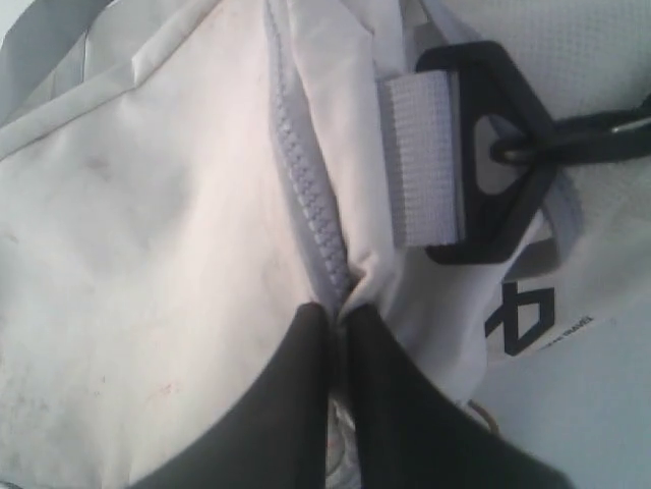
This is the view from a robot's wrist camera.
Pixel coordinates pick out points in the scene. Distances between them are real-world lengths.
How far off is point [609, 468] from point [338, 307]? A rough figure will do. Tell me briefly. roughly 18cm
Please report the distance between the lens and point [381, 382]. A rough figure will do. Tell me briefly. Point [381, 382] sits about 8cm away.
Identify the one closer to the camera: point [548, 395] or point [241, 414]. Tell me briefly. Point [241, 414] is in front.
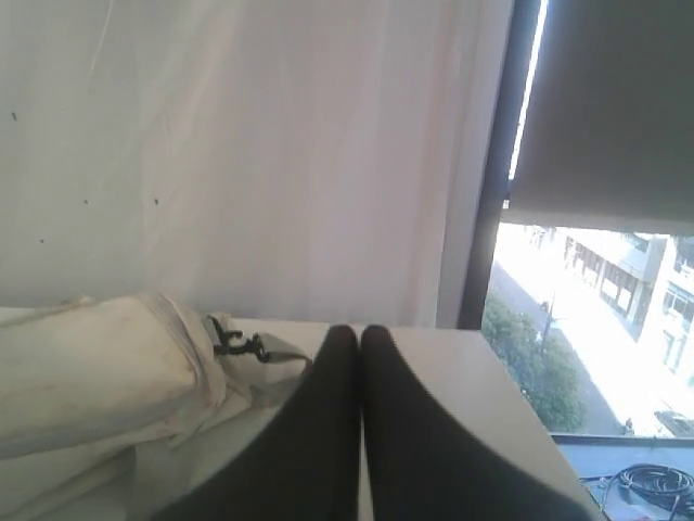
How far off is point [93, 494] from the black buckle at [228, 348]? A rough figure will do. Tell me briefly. roughly 16cm
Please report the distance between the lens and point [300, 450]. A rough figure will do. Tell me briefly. Point [300, 450] sits about 7cm away.
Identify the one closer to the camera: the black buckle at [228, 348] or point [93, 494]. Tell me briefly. Point [93, 494] is in front.
